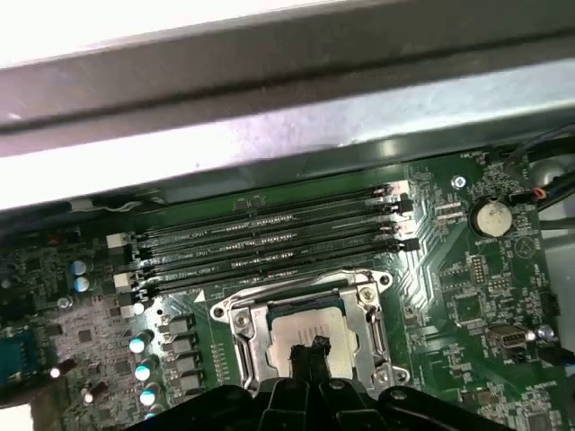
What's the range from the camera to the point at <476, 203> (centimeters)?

Estimated at 20.3 centimeters.

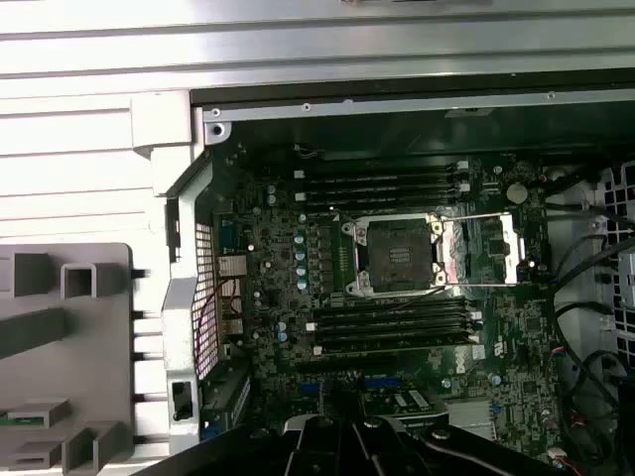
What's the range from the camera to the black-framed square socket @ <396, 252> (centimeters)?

Estimated at 36.2 centimeters.

